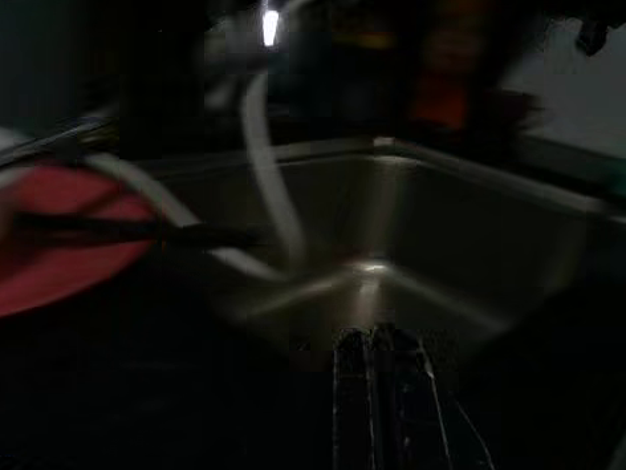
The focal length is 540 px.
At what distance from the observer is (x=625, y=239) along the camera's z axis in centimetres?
57.3

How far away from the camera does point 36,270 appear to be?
0.259 meters

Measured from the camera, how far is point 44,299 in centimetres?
22.6

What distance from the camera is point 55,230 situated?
0.916 ft

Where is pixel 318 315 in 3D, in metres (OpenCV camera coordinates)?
(0.007, 0.099, 0.667)

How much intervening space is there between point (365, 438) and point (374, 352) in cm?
2.2

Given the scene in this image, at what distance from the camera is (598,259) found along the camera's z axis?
58.7 centimetres

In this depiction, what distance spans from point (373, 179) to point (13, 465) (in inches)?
23.47

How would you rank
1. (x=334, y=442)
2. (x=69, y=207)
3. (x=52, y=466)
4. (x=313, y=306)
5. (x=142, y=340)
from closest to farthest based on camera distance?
(x=334, y=442) → (x=52, y=466) → (x=142, y=340) → (x=69, y=207) → (x=313, y=306)

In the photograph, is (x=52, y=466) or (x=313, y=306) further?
(x=313, y=306)

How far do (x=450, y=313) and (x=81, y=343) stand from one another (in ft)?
1.736

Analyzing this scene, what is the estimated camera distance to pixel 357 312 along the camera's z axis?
68.5 centimetres

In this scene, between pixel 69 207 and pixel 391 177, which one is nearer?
pixel 69 207

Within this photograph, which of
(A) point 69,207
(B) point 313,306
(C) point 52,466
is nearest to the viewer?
(C) point 52,466

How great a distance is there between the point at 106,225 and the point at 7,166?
0.051 metres

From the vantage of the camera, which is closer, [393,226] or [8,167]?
[8,167]

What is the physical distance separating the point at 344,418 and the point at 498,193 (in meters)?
0.617

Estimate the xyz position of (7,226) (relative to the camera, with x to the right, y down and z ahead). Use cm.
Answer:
(-14.9, -0.4, 27.0)

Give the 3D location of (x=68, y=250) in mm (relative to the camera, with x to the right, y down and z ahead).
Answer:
(-124, 8, 279)

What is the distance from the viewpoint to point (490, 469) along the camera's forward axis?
0.232ft

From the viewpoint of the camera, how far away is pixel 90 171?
45.6 cm

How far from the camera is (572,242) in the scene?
595 millimetres

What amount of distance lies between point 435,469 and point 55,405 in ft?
0.546
